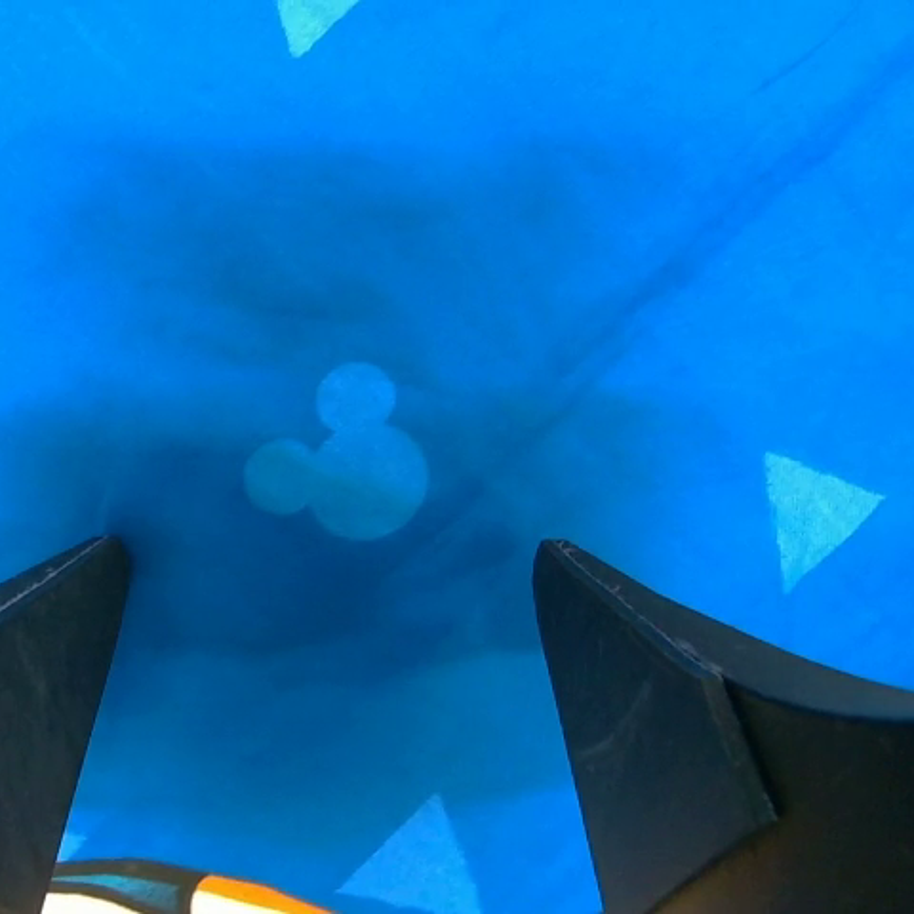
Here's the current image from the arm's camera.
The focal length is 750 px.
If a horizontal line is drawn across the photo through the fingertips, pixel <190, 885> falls below it.
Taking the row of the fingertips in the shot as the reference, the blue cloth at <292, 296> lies above it.
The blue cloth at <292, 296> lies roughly 5 cm from the fingertips.
